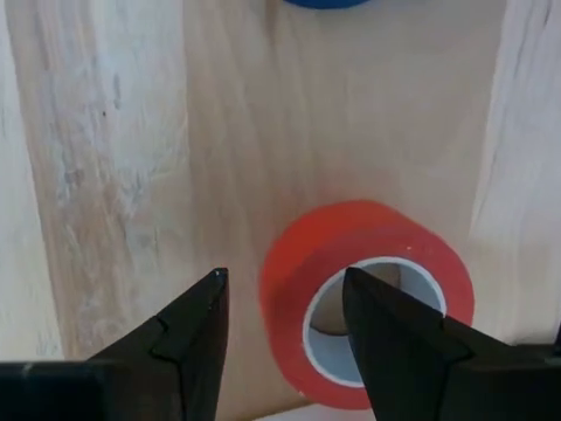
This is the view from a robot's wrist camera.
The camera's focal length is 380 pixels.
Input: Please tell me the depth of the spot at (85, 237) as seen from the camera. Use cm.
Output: 10.9 cm
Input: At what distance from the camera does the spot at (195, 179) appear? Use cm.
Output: 10.8 cm
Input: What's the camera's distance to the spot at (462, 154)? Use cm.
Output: 11.6 cm
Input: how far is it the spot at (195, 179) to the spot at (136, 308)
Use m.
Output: 0.047 m
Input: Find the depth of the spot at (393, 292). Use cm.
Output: 9.0 cm
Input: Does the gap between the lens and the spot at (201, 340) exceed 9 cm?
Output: nope
